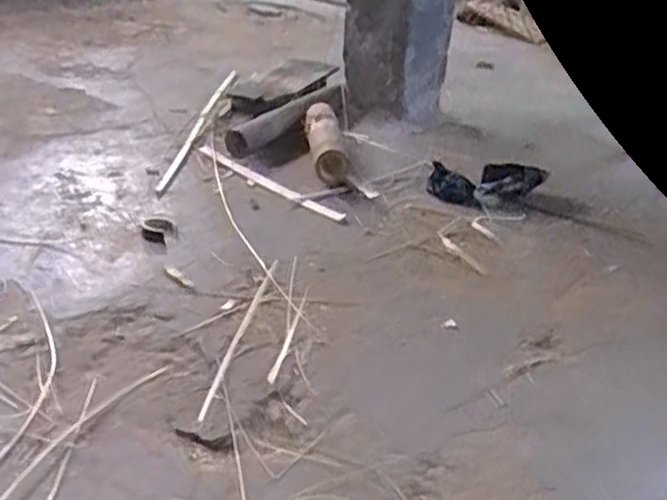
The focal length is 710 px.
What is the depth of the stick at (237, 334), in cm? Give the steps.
Edge pixels: (275, 260), (197, 422)
Actual span ≈ 26.8 cm
Apparent span = √((275 - 197)² + (422 - 260)²) = 180 px
Distance = focal length × actual span / apparent span = 710 × 26.8 / 180 = 105.7 cm
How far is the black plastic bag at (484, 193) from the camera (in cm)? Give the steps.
Edge pixels: (428, 177), (544, 181)
Actual span ≈ 24.8 cm
Apparent span = √((544 - 428)² + (181 - 177)²) = 116 px
Distance = focal length × actual span / apparent span = 710 × 24.8 / 116 = 151.8 cm
